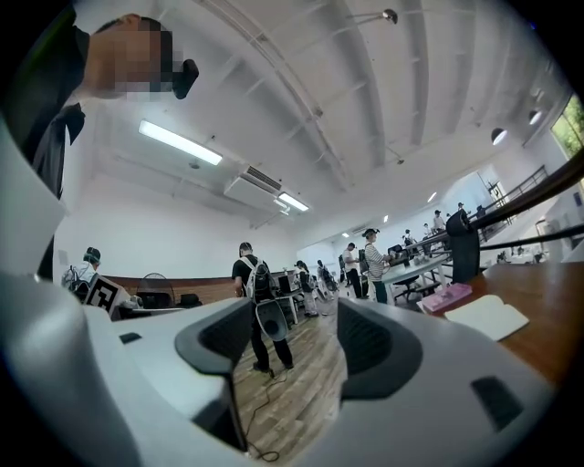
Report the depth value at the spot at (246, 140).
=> 2174 millimeters.
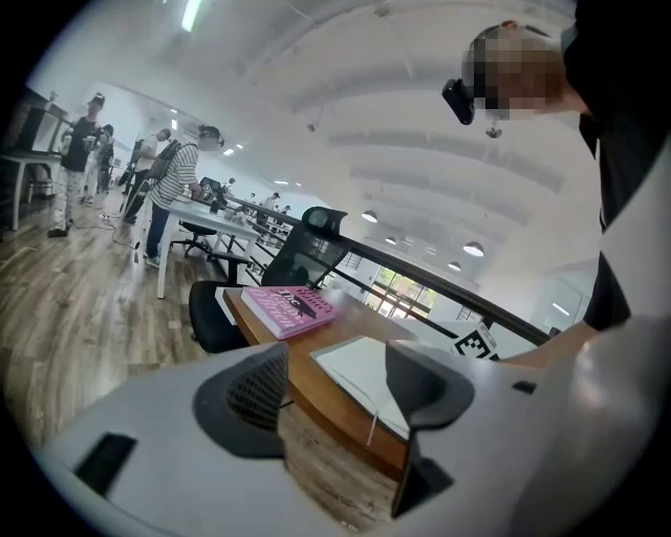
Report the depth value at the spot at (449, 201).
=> 3676 millimeters.
